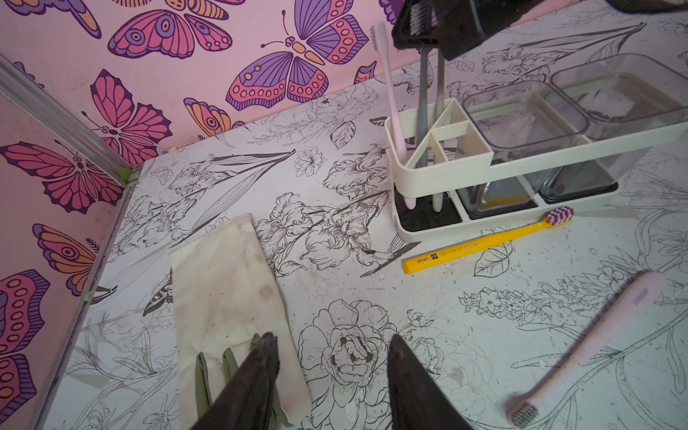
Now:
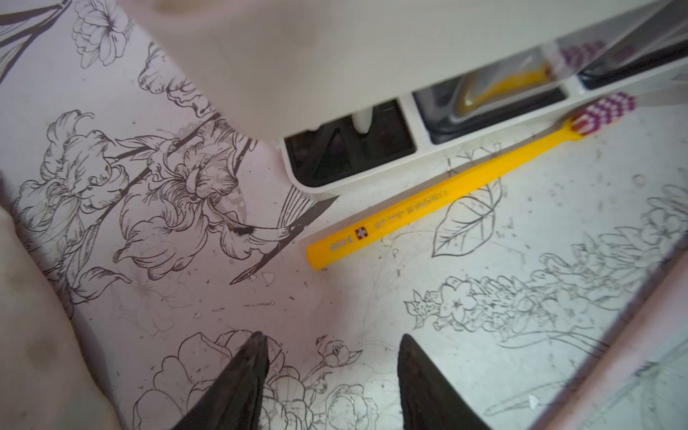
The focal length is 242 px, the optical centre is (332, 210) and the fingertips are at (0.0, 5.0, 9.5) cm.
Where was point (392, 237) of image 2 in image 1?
[450, 263]
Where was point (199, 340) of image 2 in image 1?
[340, 303]
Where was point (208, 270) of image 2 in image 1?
[349, 269]
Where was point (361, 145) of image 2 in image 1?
[434, 218]
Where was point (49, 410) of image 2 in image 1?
[264, 320]
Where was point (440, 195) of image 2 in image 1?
[477, 244]
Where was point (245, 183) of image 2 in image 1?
[371, 231]
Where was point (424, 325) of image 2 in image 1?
[470, 311]
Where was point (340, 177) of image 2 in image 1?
[424, 229]
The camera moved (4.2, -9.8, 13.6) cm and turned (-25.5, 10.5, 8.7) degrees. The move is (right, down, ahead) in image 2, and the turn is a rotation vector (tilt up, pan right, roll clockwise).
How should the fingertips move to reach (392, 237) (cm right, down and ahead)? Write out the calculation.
Match in image 1: (450, 263)
Lens distortion: small
With the camera's turn undone = (450, 263) rotated by (25.5, -10.5, -8.7) degrees = (398, 139)
Parallax in y = 139 − 237 = -98 px
Pixels from centre = 139 − 210 = -71 px
Depth = (focal length × move down − pixels from centre × move ahead) ÷ parallax = (242 × (-9.8) − (-71) × 13.6) ÷ (-98) = (-2371.6 − (-965.6)) ÷ (-98) = -1406 ÷ (-98) = 14.3 cm
Right of the camera = (x − centre x) × depth ÷ focal length = (392 − 332) × 14.3 ÷ 242 = 3.5 cm
Down from the camera = (y − centre y) × depth ÷ focal length = (237 − 210) × 14.3 ÷ 242 = 1.6 cm
From the fingertips = (right, down, depth) − fingertips = (3.5, 1.6, 14.3) − (0.0, 5.0, 9.5) = (3.5, -3.4, 4.8) cm
Is that point where the fingertips would close? no
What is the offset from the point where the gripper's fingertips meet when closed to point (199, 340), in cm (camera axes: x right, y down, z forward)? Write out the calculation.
Match in image 1: (340, 303)
Lens distortion: small
With the camera's turn undone = (340, 303) rotated by (25.5, -10.5, -8.7) degrees = (301, 193)
Parallax in y = 193 − 340 = -147 px
Pixels from centre = 193 − 210 = -17 px
Depth = (focal length × move down − pixels from centre × move ahead) ÷ parallax = (242 × (-9.8) − (-17) × 13.6) ÷ (-147) = (-2371.6 − (-231.2)) ÷ (-147) = -2140.4 ÷ (-147) = 14.6 cm
Right of the camera ≈ -8.0 cm
Down from the camera ≈ 7.4 cm
From the fingertips = (right, down, depth) − fingertips = (-8.0, 7.4, 14.6) − (0.0, 5.0, 9.5) = (-8.0, 2.4, 5.1) cm
Is that point where the fingertips would close? no
